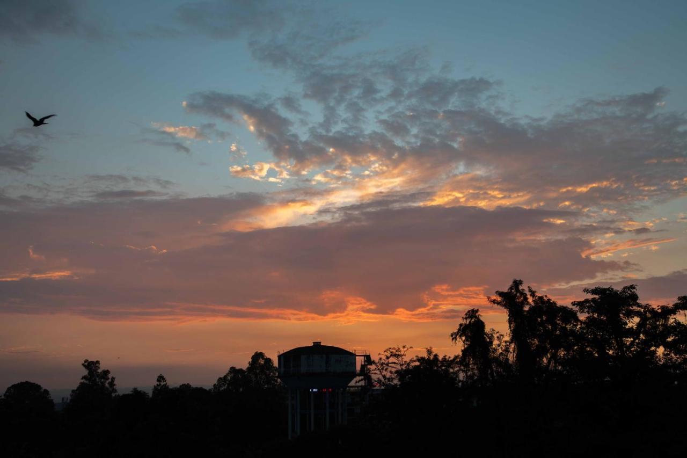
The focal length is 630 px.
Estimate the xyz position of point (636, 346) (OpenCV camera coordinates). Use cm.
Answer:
(2514, 1005, 5447)

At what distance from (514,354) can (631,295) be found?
1329 centimetres

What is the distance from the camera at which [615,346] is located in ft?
180

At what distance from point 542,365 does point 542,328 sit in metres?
3.94

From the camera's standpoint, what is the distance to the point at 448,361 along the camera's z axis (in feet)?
248

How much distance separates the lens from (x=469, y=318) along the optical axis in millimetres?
66188

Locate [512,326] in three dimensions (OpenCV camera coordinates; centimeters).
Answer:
(1770, 1024, 6650)

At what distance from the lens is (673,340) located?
54.3 metres

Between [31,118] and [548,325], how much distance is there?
50.9 meters

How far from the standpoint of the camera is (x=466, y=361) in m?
67.1

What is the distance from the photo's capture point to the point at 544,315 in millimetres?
66000

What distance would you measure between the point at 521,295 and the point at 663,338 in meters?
16.4

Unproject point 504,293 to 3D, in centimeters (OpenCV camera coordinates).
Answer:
(1726, 698, 6812)

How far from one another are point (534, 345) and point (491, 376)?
5.40 m

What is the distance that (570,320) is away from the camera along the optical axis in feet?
213

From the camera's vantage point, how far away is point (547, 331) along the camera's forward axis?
2532 inches

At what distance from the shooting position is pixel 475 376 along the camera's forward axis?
2650 inches

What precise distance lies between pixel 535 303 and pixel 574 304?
31.0ft
